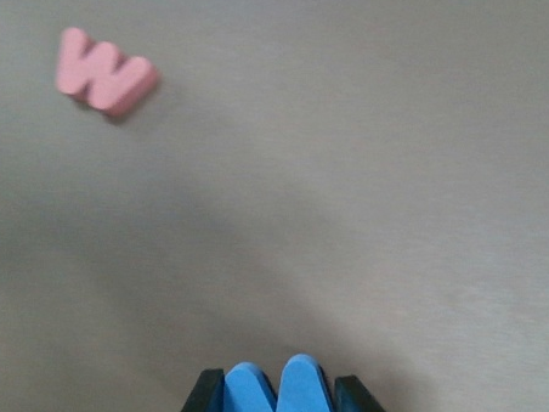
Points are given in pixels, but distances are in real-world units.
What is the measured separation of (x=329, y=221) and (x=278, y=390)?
0.199ft

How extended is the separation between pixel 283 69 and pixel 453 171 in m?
0.073

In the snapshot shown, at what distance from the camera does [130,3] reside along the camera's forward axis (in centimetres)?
19.1

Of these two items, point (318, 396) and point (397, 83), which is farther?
point (397, 83)

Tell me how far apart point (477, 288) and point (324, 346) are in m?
0.056

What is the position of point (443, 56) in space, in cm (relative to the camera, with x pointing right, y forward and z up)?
(6.2, 16.8, 5.5)

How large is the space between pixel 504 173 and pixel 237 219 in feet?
0.314

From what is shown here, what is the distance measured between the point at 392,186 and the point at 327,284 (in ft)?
0.137

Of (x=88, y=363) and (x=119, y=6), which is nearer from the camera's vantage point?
(x=88, y=363)

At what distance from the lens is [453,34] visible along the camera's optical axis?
169 millimetres

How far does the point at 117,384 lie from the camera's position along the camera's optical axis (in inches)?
6.62

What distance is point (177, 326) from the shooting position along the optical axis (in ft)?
0.551

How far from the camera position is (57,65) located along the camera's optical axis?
19.2 cm

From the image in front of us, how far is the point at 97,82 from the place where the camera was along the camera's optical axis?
7.02 inches

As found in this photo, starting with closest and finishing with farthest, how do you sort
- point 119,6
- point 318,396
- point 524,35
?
1. point 318,396
2. point 524,35
3. point 119,6

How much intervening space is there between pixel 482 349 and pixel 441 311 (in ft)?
0.060

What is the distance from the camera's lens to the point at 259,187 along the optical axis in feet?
0.562

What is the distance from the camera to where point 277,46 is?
179 mm

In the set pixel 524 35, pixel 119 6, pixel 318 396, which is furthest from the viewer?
pixel 119 6

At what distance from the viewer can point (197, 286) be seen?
6.66 inches

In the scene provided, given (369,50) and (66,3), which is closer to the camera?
(369,50)

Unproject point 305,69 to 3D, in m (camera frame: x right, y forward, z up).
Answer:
(0.012, 0.176, 0.050)

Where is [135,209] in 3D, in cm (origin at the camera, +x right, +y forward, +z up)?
(-5.1, 17.7, -0.1)
